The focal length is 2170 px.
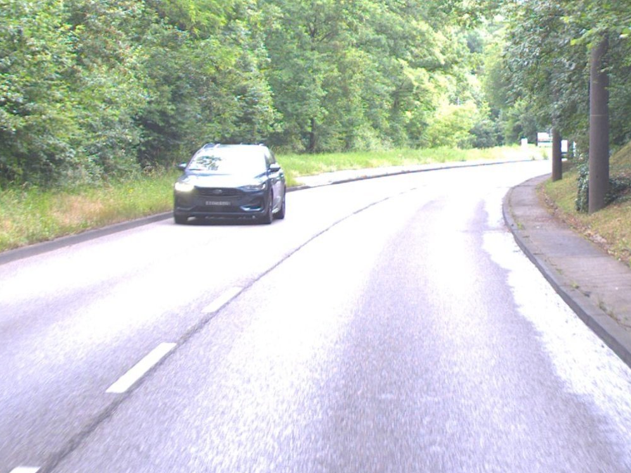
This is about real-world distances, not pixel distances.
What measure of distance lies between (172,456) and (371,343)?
5.81 m

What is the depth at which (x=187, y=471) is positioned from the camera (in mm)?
10167

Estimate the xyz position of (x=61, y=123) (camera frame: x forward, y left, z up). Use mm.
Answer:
(35067, 4092, 1801)

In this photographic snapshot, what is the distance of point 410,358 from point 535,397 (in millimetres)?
2315

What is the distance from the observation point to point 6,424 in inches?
466

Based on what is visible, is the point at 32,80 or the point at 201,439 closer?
the point at 201,439

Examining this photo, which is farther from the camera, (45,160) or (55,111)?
(45,160)

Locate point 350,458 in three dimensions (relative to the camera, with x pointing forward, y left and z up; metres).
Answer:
(10.68, -0.17, -1.08)

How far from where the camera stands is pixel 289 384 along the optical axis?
13.7m

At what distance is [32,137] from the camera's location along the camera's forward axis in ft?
114

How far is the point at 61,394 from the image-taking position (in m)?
13.1

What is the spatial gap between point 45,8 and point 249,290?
8.59 metres

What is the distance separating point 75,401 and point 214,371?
1.96 m

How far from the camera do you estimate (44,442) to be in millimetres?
11024

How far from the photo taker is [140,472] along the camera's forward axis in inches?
397

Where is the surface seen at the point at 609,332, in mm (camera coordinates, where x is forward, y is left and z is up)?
(17464, -2372, -769)

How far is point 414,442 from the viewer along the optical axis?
1113 cm

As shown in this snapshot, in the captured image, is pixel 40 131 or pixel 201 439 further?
pixel 40 131

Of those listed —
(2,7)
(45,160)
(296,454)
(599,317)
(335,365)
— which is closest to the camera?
(296,454)

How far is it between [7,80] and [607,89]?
542 inches

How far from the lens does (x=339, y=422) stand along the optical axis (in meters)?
11.9

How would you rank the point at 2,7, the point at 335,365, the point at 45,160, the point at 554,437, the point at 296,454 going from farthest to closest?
the point at 45,160 > the point at 2,7 > the point at 335,365 > the point at 554,437 > the point at 296,454

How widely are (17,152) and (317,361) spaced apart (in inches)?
776
